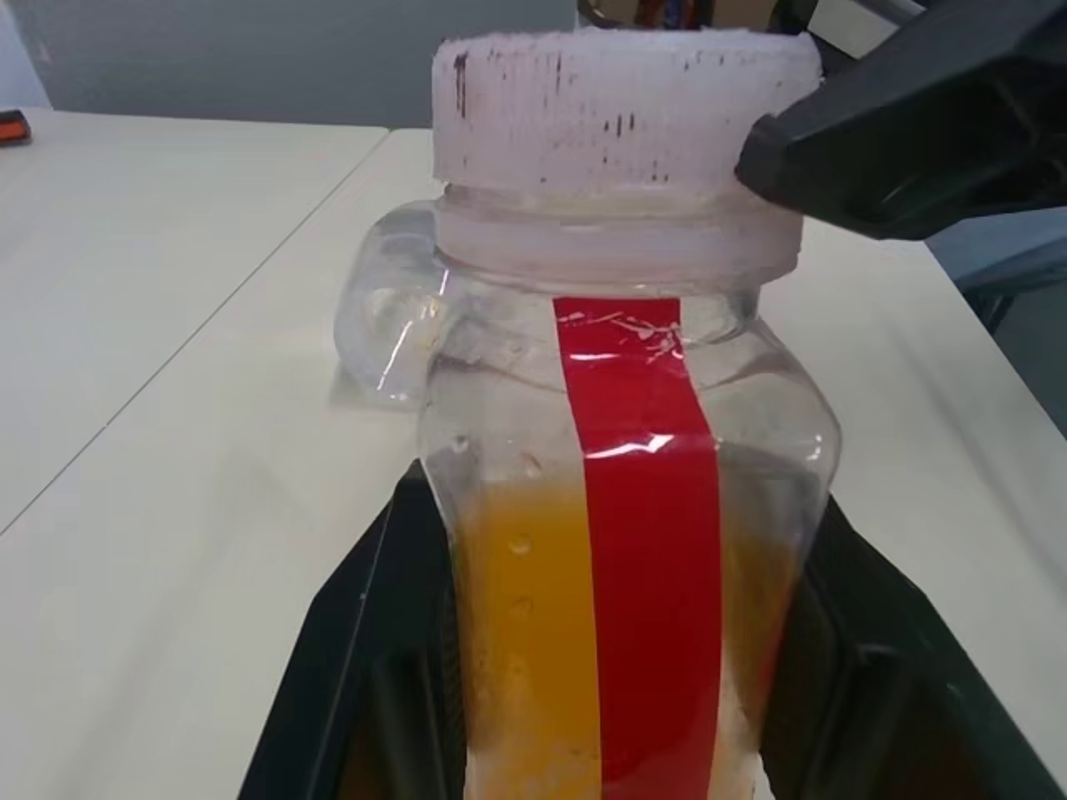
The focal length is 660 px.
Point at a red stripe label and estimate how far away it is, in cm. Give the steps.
Pixel: (646, 440)
Endpoints: (592, 552), (718, 540)
Size in pixels = √((718 − 592)² + (552 − 540)²) = 127 px
Physical size ≈ 1.1 cm
Distance = focal length × physical size ÷ size in pixels = 660 × 1.1 ÷ 127 = 5.7 cm
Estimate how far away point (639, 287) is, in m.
0.065
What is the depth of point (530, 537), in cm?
6.0
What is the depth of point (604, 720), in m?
0.065
